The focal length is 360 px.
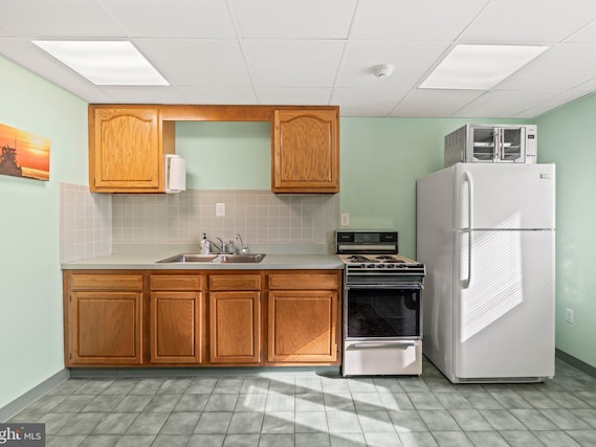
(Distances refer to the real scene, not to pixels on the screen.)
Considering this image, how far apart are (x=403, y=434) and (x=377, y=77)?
2.26 m

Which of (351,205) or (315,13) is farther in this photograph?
(351,205)

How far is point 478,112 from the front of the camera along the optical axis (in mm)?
3268

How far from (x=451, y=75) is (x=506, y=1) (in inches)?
34.9

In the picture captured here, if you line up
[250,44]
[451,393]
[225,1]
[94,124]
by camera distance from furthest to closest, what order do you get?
[94,124] → [451,393] → [250,44] → [225,1]

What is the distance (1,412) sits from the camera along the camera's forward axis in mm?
2192

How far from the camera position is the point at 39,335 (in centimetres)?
252

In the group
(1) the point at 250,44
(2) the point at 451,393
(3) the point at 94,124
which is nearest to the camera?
(1) the point at 250,44

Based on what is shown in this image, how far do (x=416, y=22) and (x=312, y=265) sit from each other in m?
1.74

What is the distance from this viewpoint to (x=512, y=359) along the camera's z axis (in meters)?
2.59

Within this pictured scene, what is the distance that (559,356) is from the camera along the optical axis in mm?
3119

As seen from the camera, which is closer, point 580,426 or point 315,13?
point 315,13

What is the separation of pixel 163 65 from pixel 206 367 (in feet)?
7.29

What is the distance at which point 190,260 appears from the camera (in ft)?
10.7

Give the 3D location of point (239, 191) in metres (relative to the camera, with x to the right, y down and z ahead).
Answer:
(-0.56, -0.31, 3.45)

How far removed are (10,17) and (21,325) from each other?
5.91 feet

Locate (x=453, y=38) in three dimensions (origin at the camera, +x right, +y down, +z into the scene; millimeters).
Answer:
(847, -1012, 1933)

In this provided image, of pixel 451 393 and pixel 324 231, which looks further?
pixel 324 231

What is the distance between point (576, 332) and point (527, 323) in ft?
2.43

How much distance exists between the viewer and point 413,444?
1.95m

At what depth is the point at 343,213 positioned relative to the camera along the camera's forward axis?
3.49 metres

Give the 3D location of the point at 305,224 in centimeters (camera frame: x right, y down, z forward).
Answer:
(7, 1, 346)

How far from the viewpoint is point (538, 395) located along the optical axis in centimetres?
249
